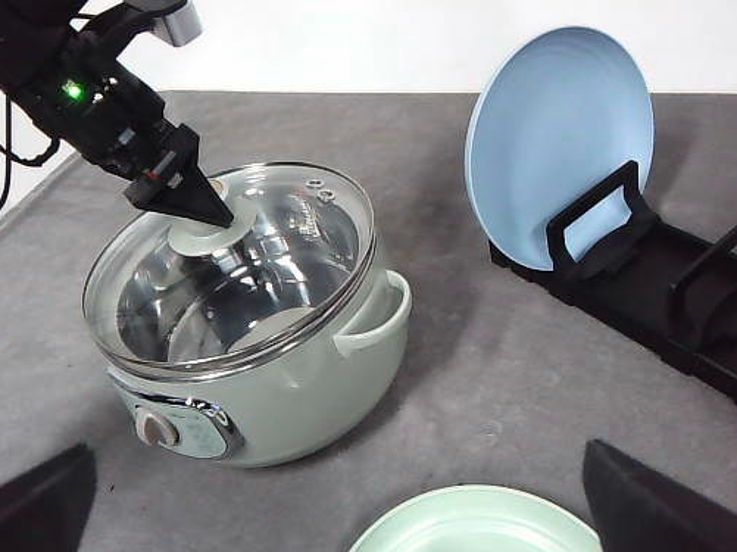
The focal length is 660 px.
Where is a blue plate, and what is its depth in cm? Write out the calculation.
Position in the image: (564, 114)
Opposite edges: (477, 211), (638, 68)
Span in pixels = sqrt((638 - 477)**2 + (211 - 68)**2) = 215 px
Physical span ~ 19.1 cm
Depth = focal length * physical span / span in pixels = 660 * 19.1 / 215 = 58.6 cm
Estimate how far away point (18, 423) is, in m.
0.660
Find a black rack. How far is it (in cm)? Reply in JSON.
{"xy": [714, 309], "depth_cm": 51.2}
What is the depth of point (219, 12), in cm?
95.5
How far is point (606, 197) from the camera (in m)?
0.600
